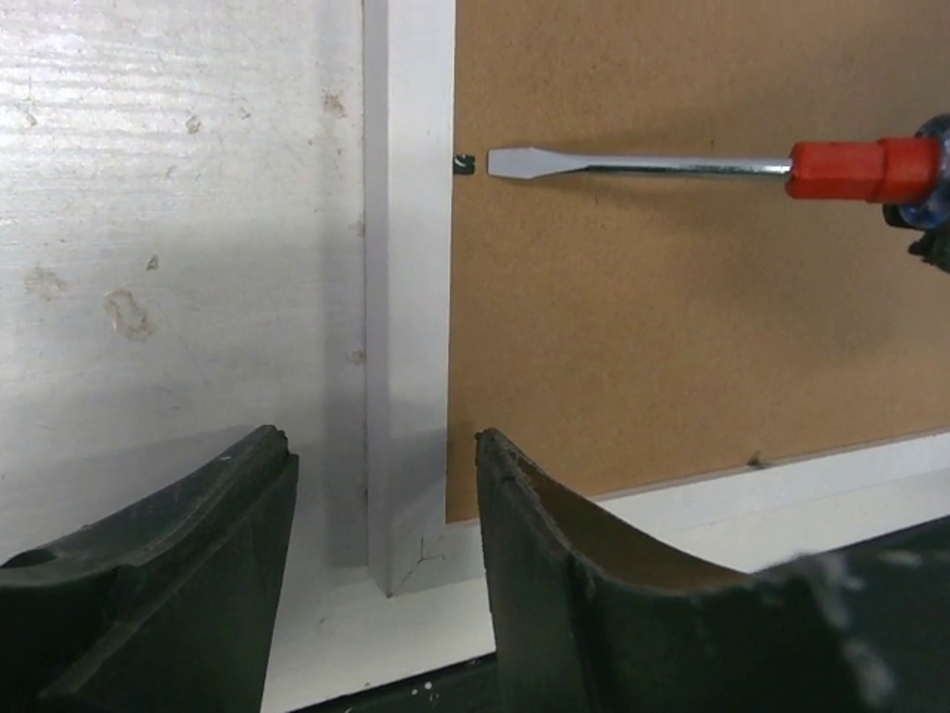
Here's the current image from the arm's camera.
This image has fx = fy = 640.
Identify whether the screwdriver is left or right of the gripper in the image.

Right

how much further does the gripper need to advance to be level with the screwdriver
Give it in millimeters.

About 20 millimetres

